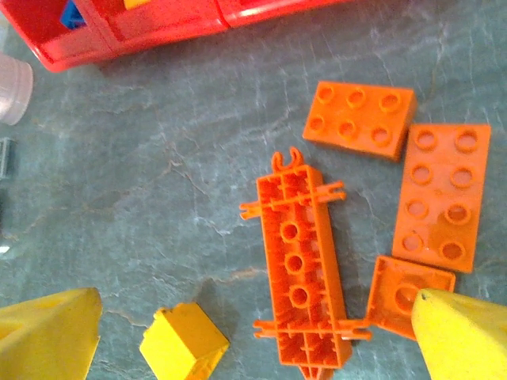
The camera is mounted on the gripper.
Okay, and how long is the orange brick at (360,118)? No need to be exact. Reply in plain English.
Looks like 2 in.
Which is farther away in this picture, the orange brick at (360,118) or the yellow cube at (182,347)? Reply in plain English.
The yellow cube is deeper.
